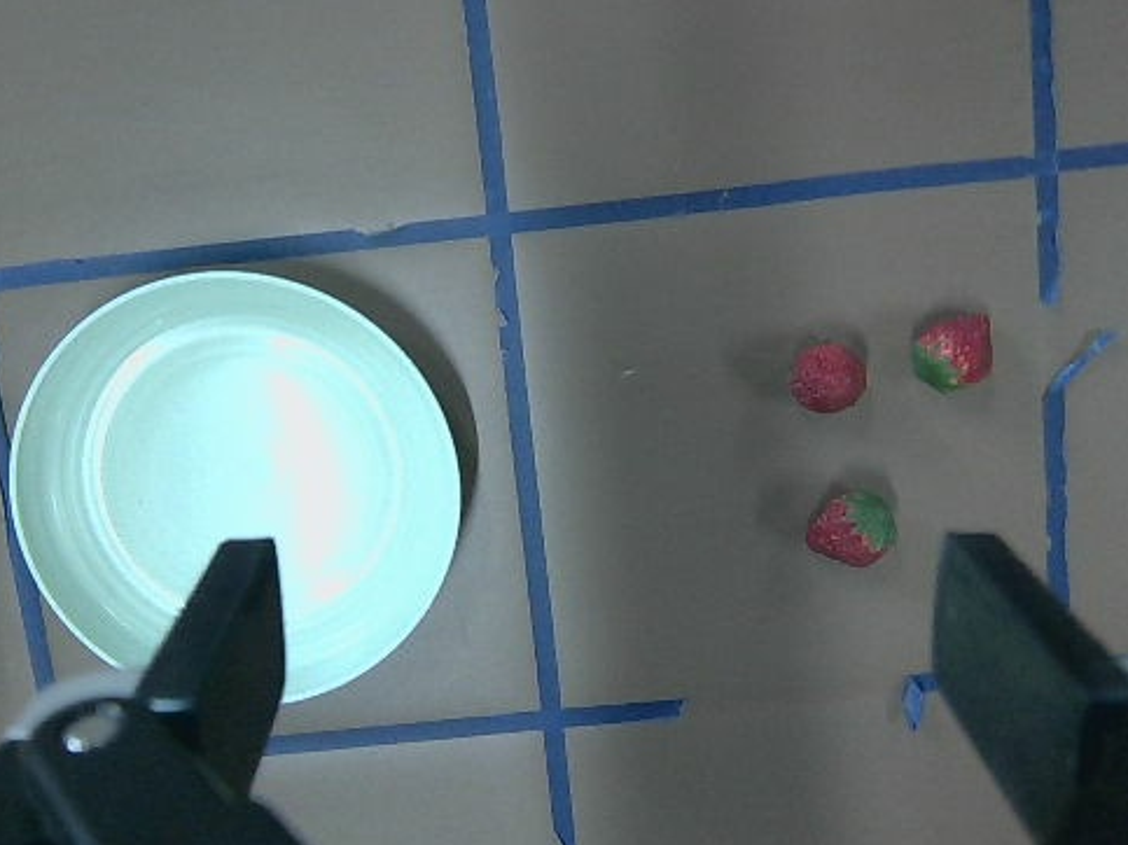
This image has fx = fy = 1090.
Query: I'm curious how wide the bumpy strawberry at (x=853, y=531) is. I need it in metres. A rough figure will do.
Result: 0.03
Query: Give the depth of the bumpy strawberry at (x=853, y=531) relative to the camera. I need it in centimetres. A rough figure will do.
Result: 47
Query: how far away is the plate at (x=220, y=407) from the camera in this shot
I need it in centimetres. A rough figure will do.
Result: 49
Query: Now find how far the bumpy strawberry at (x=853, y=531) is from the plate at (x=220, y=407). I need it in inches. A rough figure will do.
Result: 11
